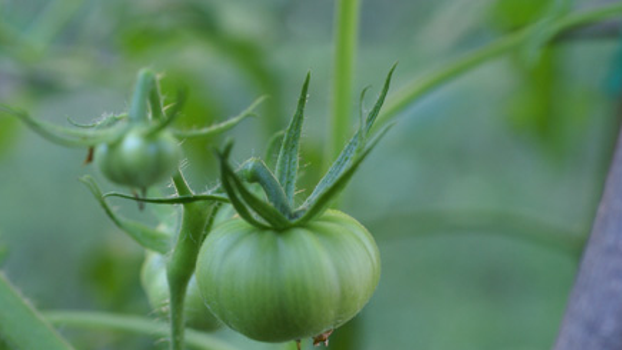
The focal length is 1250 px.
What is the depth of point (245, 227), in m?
0.27
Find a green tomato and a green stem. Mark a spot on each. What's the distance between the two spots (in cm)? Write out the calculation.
Green tomato: pixel (288, 276), depth ≈ 25.8 cm
Green stem: pixel (142, 95), depth ≈ 25.6 cm
Difference in the image plane ≈ 4.8 cm
Depth difference = 25.8 − 25.6 = 0.2 cm
Total distance = √(difference in the image plane² + depth difference²) = √(4.8² + 0.2²) = 4.8 cm
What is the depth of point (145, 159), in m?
0.25
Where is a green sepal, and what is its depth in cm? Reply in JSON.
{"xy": [346, 160], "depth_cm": 26.8}
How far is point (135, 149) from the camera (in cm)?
25.1
